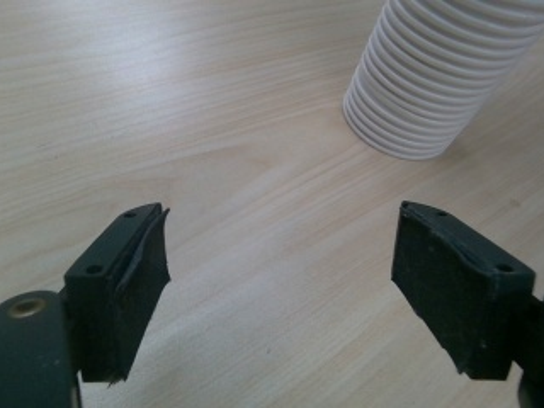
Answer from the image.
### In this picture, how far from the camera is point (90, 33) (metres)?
0.237

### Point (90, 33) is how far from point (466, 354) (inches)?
10.6

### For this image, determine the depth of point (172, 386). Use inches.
5.1

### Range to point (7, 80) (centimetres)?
19.7

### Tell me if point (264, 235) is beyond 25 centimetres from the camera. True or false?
False

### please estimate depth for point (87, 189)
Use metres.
0.168

